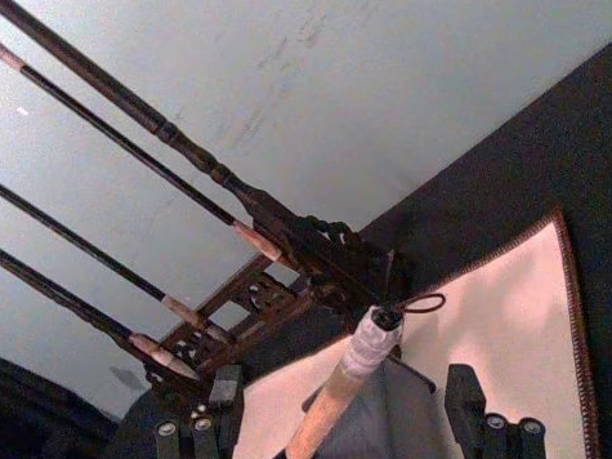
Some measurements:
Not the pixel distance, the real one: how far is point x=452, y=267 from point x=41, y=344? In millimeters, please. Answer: 874 millimetres
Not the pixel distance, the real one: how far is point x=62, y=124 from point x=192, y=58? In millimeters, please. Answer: 196 millimetres
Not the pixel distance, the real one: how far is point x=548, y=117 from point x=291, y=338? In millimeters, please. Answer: 313 millimetres
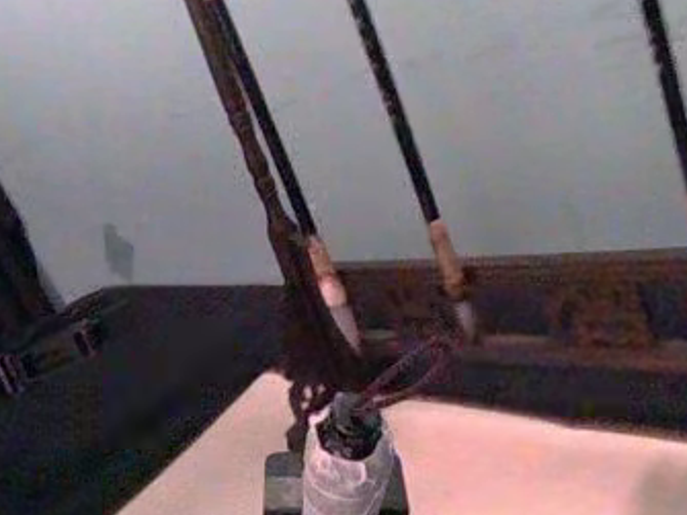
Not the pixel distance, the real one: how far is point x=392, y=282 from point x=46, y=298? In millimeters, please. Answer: 795 millimetres
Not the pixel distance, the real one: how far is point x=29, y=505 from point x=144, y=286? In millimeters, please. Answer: 399 millimetres
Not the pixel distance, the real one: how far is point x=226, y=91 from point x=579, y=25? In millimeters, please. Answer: 215 millimetres
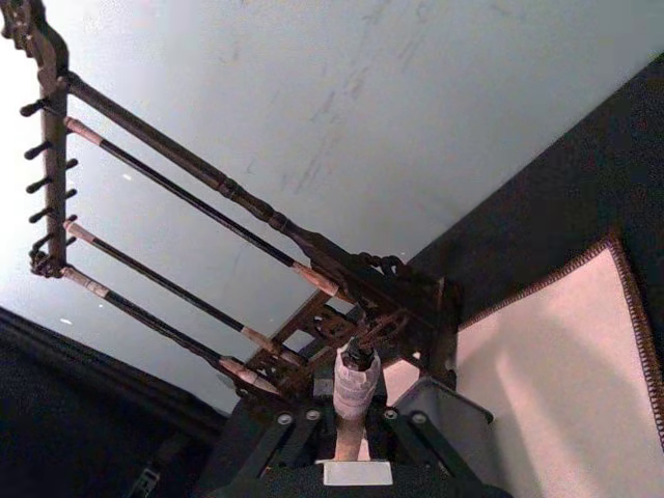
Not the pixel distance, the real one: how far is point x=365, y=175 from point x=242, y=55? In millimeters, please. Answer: 169 millimetres
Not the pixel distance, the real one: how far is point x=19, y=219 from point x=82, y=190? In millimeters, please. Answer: 216 millimetres
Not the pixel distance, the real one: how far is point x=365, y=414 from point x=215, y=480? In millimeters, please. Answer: 740 millimetres
